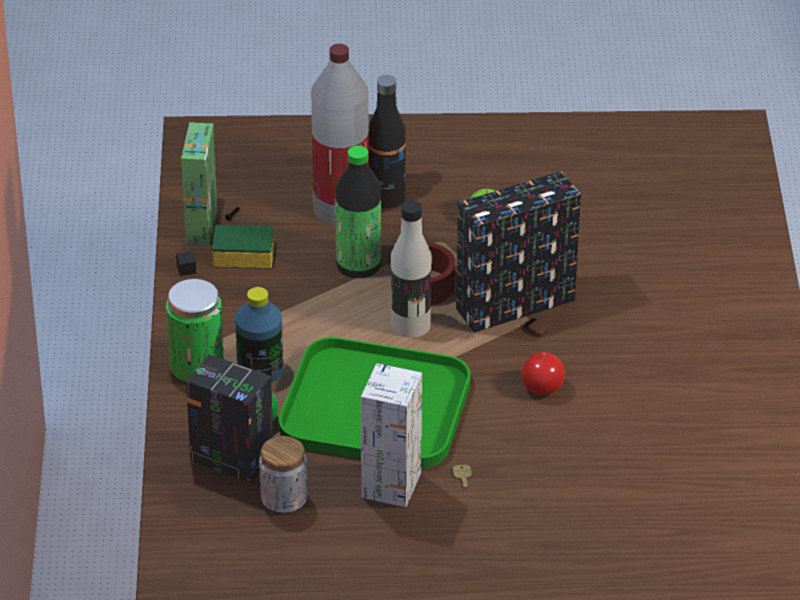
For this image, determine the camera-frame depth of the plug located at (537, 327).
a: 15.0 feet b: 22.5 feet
a
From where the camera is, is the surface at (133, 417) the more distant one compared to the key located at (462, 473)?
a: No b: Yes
b
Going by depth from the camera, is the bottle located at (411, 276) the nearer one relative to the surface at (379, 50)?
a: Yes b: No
a
